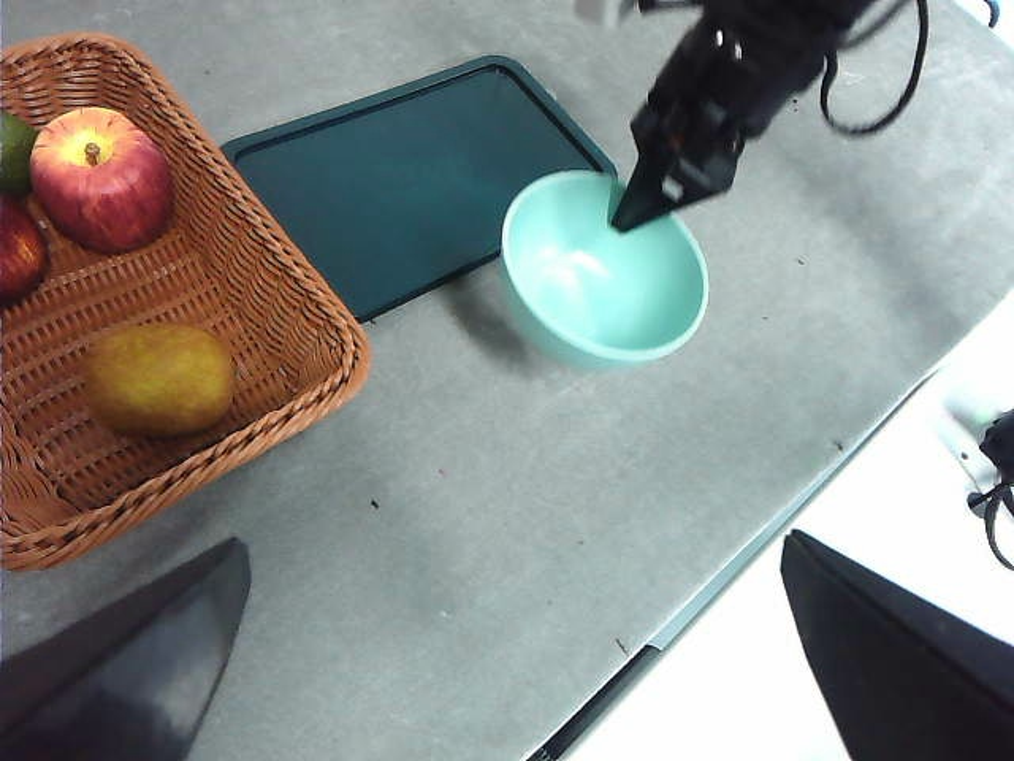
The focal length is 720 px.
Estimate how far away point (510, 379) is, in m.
0.464
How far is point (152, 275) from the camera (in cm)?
43.5
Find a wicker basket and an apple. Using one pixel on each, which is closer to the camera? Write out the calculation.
Wicker basket: at (224, 273), depth ≈ 43.2 cm
Apple: at (100, 173), depth ≈ 38.3 cm
Compare the depths: 38.3 < 43.2
Closer to the camera: apple
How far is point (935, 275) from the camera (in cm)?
61.2
